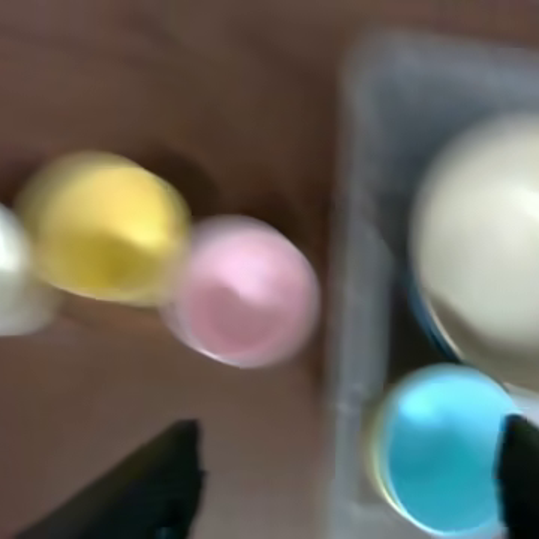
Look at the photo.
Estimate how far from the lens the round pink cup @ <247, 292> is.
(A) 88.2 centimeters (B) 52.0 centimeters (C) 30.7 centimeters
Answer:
C
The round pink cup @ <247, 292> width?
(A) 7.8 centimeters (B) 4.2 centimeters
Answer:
A
